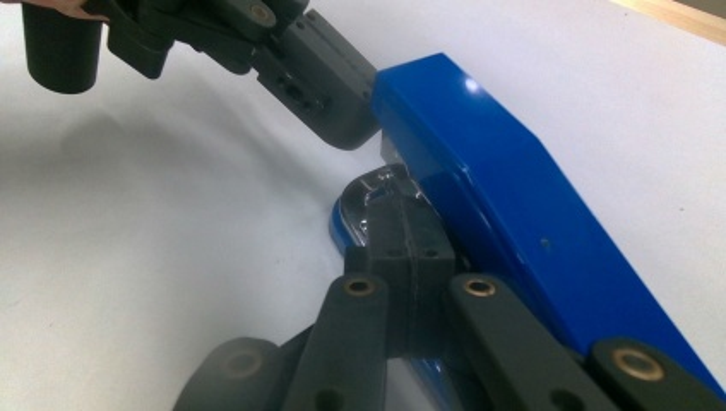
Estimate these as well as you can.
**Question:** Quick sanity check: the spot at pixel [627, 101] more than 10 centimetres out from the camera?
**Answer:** yes

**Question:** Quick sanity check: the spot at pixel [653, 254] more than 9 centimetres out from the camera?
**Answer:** yes

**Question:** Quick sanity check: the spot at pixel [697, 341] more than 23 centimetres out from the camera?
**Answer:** no

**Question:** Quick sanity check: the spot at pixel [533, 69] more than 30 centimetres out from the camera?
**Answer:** no

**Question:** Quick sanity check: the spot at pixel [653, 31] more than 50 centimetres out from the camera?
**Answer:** no

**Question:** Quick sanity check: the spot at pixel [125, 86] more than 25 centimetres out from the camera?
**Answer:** no

